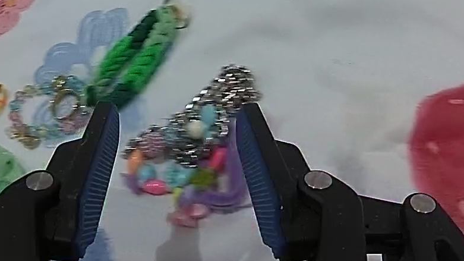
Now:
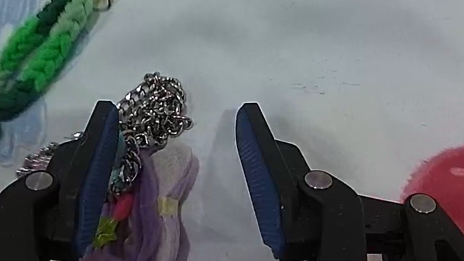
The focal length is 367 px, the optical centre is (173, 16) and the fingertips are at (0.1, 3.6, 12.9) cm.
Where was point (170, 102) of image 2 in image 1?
[243, 83]
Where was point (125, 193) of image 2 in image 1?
[218, 147]
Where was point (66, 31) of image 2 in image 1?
[157, 43]
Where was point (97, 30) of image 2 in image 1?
[180, 40]
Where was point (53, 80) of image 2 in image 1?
[149, 80]
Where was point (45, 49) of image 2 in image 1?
[140, 57]
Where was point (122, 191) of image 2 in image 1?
[216, 145]
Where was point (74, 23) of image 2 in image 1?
[164, 36]
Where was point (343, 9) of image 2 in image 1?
[359, 6]
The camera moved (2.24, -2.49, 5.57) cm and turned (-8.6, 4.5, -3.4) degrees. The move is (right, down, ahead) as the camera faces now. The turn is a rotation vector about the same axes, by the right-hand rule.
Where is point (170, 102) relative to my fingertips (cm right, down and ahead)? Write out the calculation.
In image 1: (243, 83)
Lens distortion: small
Without the rotation = (243, 83) rotated by (8.6, -4.5, 3.4) degrees = (210, 30)
Disparity in y = 30 - 102 = -72 px
Pixels from centre = 30 - 16 = 14 px
Depth = (focal length * move down - pixels from centre * move ahead) / disparity = (367 * (-2.49) - 14 * 5.57) / (-72) = (-913.83 - 77.98) / (-72) = -991.81 / (-72) = 13.8 cm
Right of the camera = (x - centre x) * depth / focal length = (170 - 173) * 13.8 / 367 = -0.1 cm
Down from the camera = (y - centre y) * depth / focal length = (102 - 16) * 13.8 / 367 = 3.2 cm
From the fingertips = (right, down, depth) - fingertips = (-0.1, 3.2, 13.8) - (0.1, 3.6, 12.9) = (-0.2, -0.4, 0.9) cm
Would closing now pinch that exact spot? maybe
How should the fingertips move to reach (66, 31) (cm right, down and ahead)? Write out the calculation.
In image 1: (157, 43)
Lens distortion: small
Without the rotation = (157, 43) rotated by (8.6, -4.5, 3.4) degrees = (128, -14)
Disparity in x = 128 - 66 = 62 px
Pixels from centre = 128 - 173 = -45 px
Depth = (focal length * move right - pixels from centre * move ahead) / disparity = (367 * 2.24 - (-45) * 5.57) / 62 = (822.08 - (-250.65)) / 62 = 1072.73 / 62 = 17.3 cm
Right of the camera ≈ -5.2 cm
Down from the camera ≈ 0.7 cm
From the fingertips = (right, down, depth) - fingertips = (-5.2, 0.7, 17.3) - (0.1, 3.6, 12.9) = (-5.3, -2.9, 4.4) cm
Would closing now pinch that exact spot? no
